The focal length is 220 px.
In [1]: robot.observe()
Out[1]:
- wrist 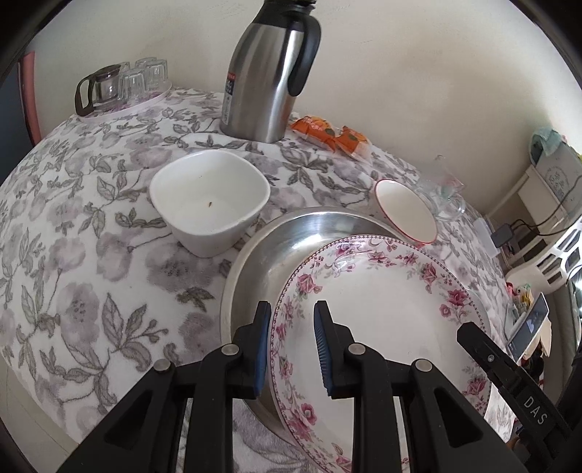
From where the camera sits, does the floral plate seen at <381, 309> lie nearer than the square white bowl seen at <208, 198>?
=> yep
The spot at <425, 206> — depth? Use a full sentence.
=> In camera coordinates, the spot at <425, 206> has a depth of 0.298 m.
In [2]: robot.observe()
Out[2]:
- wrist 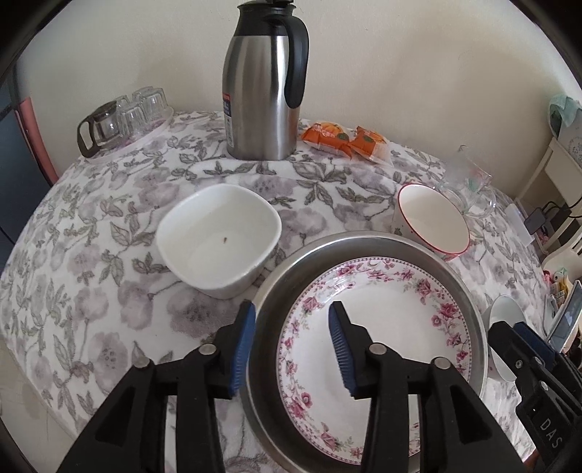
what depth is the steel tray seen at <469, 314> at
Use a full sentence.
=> The camera depth at the steel tray seen at <469, 314> is 0.170 m.
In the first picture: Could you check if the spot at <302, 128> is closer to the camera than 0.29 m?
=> nope
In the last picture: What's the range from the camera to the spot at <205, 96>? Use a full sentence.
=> The camera sees the spot at <205, 96> at a depth of 0.456 m.
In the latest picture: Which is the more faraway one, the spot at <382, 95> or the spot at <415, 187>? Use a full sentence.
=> Of the spot at <382, 95> and the spot at <415, 187>, the one farther from the camera is the spot at <382, 95>.
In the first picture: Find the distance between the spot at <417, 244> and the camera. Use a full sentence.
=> The range from the camera to the spot at <417, 244> is 0.245 m.
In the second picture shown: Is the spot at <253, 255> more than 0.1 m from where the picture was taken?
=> yep
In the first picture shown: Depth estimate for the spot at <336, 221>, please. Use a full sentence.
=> The photo places the spot at <336, 221> at a depth of 0.229 m.
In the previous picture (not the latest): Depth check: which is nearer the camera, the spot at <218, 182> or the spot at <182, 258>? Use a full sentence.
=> Between the spot at <182, 258> and the spot at <218, 182>, the nearer to the camera turns out to be the spot at <182, 258>.
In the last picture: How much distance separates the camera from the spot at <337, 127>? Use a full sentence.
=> The camera depth at the spot at <337, 127> is 0.365 m.
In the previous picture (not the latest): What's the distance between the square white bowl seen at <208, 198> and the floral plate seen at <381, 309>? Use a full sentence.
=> In the real scene, the square white bowl seen at <208, 198> and the floral plate seen at <381, 309> are separated by 0.228 m, point to point.
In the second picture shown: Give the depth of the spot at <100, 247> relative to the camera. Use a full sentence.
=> The distance from the camera to the spot at <100, 247> is 0.235 m.
